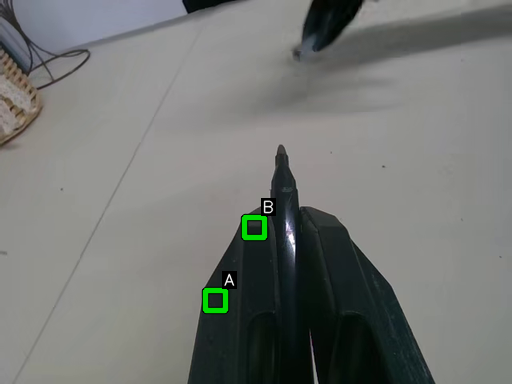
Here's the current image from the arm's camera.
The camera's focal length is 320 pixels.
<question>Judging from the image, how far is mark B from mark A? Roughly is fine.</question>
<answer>I get 1 in.</answer>
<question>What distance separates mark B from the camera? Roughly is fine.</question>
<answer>3 in from the camera.</answer>
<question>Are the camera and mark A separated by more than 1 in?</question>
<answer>yes</answer>
